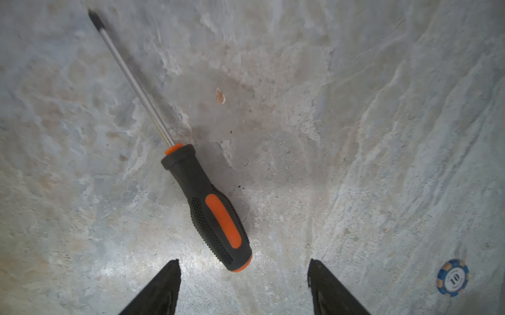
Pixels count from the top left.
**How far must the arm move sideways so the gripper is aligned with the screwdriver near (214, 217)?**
2.3cm left

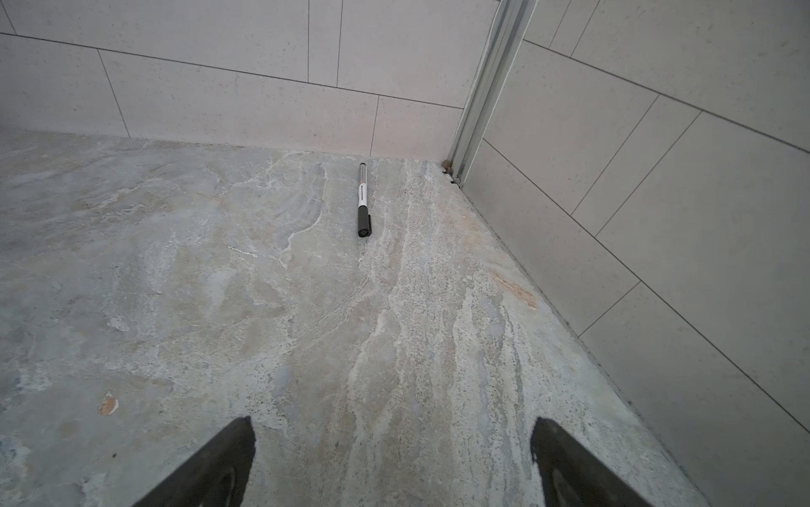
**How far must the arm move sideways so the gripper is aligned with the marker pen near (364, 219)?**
3.6cm left

